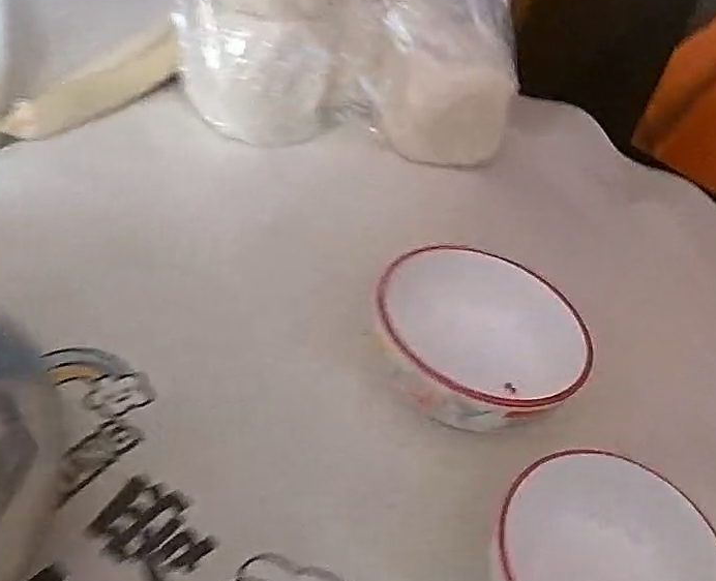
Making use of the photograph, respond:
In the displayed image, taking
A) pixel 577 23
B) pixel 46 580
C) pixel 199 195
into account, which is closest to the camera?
pixel 46 580

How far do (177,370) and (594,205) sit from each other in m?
0.293

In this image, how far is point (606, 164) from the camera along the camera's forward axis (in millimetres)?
515

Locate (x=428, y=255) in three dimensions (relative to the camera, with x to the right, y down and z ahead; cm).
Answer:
(2.9, -1.5, 32.3)

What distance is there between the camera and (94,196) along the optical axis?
0.356m

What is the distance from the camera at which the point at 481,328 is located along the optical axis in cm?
32.7

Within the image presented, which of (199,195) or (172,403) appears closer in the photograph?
(172,403)

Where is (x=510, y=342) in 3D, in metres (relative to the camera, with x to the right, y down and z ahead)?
(0.064, 0.021, 0.322)

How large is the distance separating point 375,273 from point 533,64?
0.376 m

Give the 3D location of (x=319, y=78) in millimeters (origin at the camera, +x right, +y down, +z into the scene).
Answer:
(-22, -119, 419)

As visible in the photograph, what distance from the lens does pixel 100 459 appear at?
0.252 meters

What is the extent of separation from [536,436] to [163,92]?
284 mm

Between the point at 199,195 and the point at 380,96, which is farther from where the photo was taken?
the point at 380,96

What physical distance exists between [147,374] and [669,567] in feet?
0.675

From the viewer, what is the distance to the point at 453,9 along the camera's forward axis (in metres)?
0.387

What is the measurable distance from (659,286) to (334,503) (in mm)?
253

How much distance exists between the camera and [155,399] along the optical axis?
27.8 cm

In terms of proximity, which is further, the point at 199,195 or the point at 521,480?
the point at 199,195

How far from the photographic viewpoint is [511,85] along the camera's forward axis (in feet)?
1.355

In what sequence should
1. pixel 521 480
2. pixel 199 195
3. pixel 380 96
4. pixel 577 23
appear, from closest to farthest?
pixel 521 480 → pixel 199 195 → pixel 380 96 → pixel 577 23

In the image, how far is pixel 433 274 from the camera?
32.3cm

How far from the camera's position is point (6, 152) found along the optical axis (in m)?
0.363

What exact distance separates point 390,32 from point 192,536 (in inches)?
11.01
